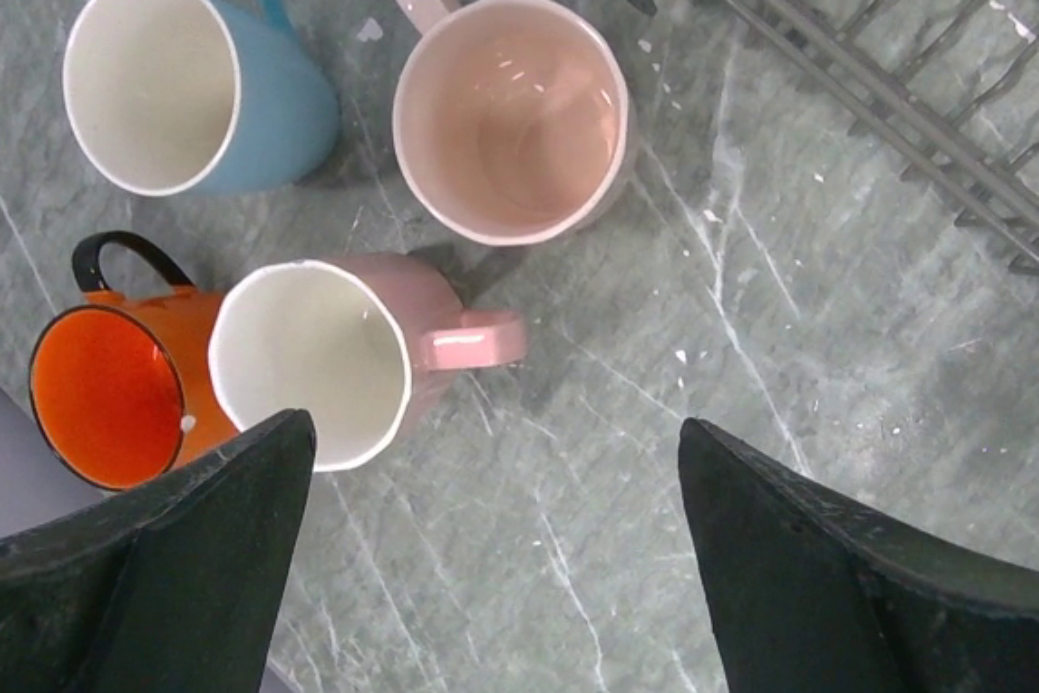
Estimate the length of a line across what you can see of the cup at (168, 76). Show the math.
Actual size ~ 11.0 cm
Edges: (70, 127), (288, 14)
Apparent size = sqrt((288 - 70)**2 + (127 - 14)**2) = 246 px
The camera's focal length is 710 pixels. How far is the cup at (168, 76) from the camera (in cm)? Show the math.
Depth = focal length * actual size / apparent size = 710 * 11.0 / 246 = 31.7 cm
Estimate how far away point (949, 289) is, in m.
0.31
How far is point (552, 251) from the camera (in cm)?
35.0
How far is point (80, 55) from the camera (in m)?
0.28
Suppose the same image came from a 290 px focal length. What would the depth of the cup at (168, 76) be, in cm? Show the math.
Depth = focal length * actual size / apparent size = 290 * 11.0 / 246 = 13.0 cm
